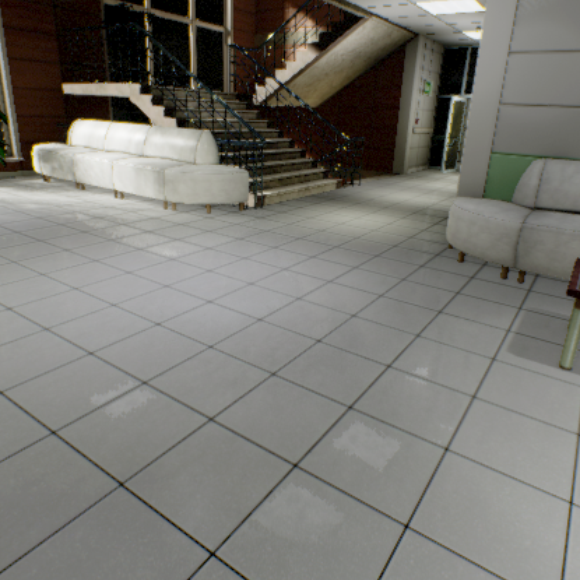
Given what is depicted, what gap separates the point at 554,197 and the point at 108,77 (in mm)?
9133

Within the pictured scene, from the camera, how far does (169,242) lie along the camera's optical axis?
4.96m

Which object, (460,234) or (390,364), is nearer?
(390,364)

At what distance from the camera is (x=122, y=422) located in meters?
2.20

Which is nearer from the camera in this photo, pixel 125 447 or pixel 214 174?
pixel 125 447

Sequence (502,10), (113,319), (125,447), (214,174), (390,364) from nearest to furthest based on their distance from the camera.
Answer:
(125,447) < (390,364) < (113,319) < (502,10) < (214,174)

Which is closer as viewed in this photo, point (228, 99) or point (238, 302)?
point (238, 302)

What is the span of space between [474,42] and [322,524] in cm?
1246

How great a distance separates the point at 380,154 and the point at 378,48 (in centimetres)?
263

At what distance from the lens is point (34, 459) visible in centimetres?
197

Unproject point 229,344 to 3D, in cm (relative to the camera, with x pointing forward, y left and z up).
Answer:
(292, 38, -34)

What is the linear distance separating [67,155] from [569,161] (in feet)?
23.9

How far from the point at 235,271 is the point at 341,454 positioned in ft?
7.95

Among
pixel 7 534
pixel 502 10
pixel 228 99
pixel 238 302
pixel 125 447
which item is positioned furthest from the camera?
pixel 228 99

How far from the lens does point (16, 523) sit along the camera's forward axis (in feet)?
5.53

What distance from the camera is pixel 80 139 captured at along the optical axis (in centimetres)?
815

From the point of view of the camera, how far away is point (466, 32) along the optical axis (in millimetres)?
9646

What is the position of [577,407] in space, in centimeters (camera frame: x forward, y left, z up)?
(243, -155, -62)

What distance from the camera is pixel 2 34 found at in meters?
7.72

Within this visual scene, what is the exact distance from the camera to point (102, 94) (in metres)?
8.18

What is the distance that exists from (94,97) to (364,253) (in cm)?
770

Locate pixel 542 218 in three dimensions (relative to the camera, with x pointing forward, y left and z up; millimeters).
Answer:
(4012, -2322, 664)

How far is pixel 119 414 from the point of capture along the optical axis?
2254 millimetres
